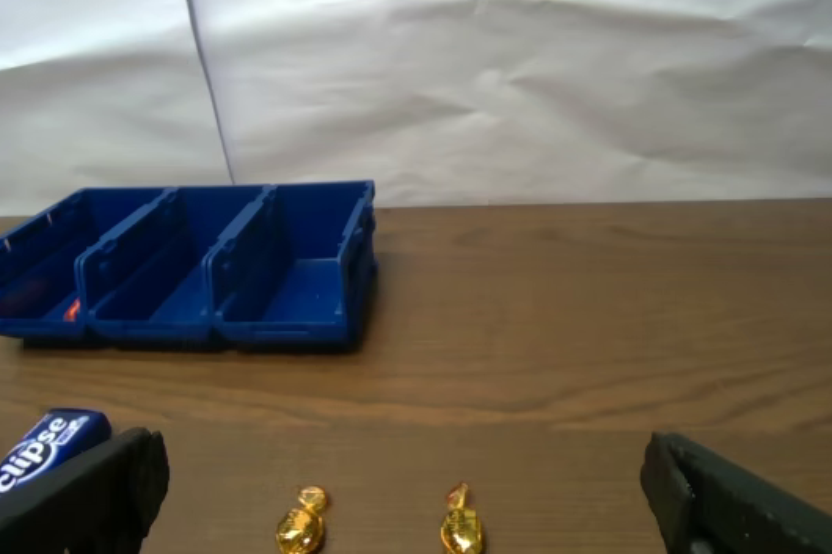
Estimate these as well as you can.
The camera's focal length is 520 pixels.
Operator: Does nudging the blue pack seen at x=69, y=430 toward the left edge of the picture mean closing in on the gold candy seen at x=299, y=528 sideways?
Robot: no
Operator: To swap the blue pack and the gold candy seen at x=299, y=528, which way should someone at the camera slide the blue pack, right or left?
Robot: right
